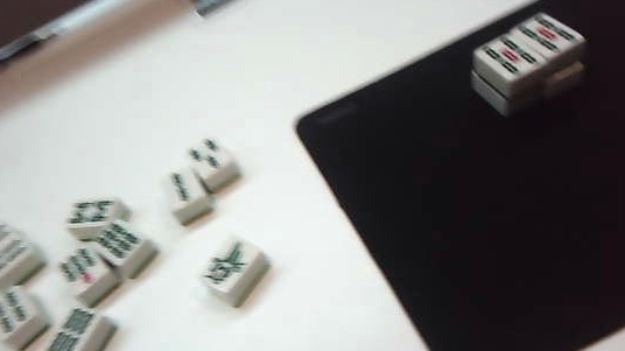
- I'm wondering whether one of the loose tiles is less wide than 1 in. Yes or no?
- No
- camera to the bare tabletop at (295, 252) distance pls
- 15.9 in
